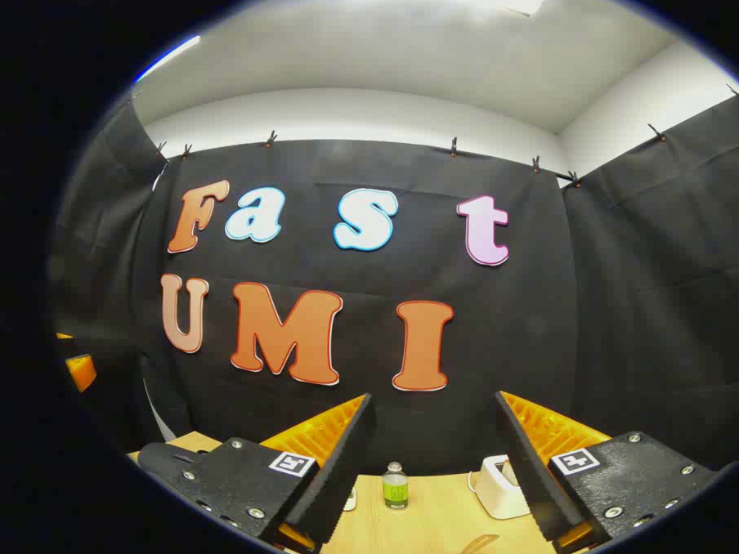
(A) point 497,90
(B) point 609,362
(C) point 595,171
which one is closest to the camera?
(B) point 609,362

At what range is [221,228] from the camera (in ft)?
2.705

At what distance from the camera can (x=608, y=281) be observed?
66.7cm

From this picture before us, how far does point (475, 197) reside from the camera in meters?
0.885

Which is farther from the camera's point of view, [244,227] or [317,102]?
[317,102]

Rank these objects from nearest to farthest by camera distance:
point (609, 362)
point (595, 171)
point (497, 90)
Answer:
point (609, 362)
point (595, 171)
point (497, 90)

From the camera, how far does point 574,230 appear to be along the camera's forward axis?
0.905m

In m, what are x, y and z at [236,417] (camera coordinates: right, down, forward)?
(-0.489, 0.515, 0.681)

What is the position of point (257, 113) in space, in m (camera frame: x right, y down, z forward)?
(-1.155, -1.651, 1.784)

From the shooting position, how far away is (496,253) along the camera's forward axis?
80.7 cm

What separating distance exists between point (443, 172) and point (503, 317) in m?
0.661

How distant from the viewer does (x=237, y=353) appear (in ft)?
2.371

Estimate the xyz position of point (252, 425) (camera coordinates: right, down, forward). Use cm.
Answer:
(-42.9, 53.6, 67.3)

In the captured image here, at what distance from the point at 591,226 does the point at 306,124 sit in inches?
87.05

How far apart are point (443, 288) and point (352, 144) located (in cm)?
75.1

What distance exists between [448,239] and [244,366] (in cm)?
80.9

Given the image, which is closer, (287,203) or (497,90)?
(287,203)

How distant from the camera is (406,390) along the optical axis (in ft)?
2.249

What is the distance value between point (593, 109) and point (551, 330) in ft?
9.062

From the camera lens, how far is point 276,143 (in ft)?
3.140

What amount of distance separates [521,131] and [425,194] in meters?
2.440

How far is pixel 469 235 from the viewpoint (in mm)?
823

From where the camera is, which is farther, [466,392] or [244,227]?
[244,227]
